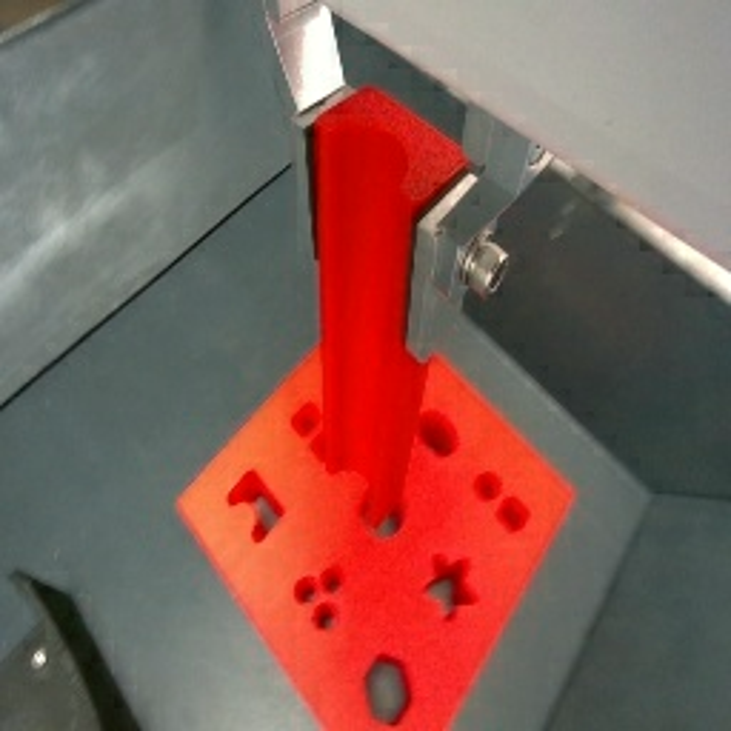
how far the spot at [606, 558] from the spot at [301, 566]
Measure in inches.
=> The distance is about 10.6 inches.
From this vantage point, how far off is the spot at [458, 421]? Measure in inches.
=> The depth is 15.2 inches.
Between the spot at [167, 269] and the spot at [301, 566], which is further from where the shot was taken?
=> The spot at [167, 269], by depth.
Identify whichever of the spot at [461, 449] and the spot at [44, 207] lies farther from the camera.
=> The spot at [44, 207] lies farther out.
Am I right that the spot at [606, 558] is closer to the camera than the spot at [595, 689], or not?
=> nope
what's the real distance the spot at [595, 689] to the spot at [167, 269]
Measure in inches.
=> Around 20.0 inches, point to point.
